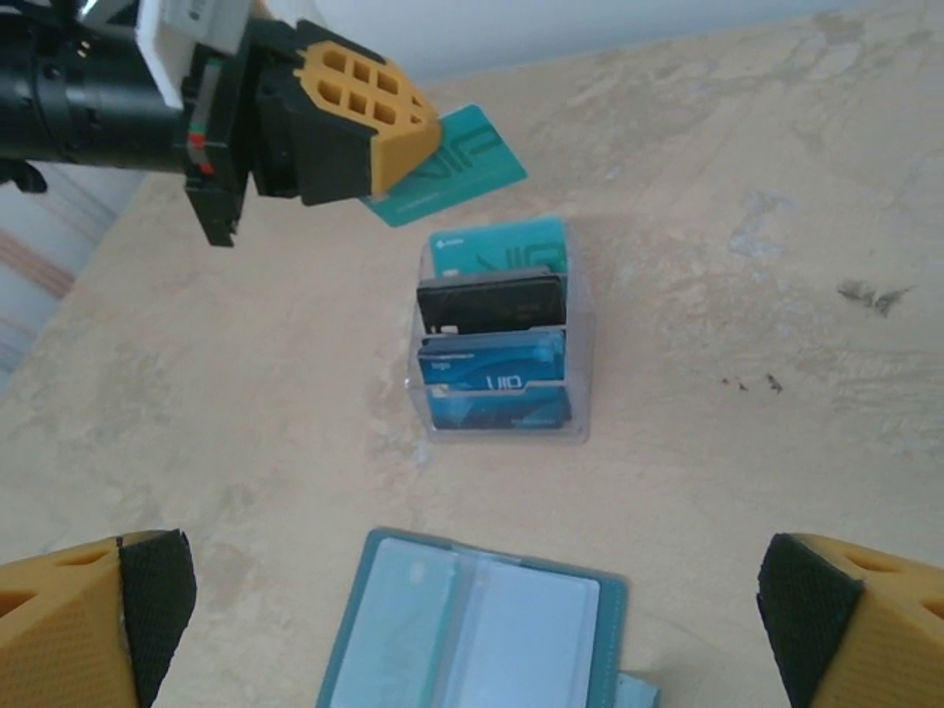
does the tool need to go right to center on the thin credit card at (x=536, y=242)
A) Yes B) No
A
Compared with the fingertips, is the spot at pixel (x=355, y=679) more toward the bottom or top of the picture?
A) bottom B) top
A
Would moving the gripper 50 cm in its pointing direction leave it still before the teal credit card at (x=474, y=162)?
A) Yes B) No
B
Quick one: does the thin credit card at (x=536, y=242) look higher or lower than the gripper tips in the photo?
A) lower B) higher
B
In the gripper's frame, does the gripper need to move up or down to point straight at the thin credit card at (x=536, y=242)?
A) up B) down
B
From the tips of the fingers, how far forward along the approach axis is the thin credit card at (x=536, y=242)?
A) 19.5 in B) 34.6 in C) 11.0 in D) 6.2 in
C
